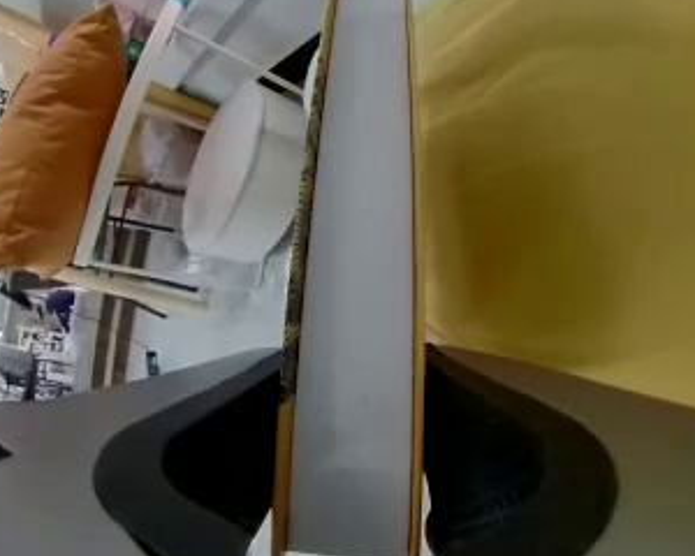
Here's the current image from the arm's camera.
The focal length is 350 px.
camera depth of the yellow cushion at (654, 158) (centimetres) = 13.7
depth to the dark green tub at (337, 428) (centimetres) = Not in view.
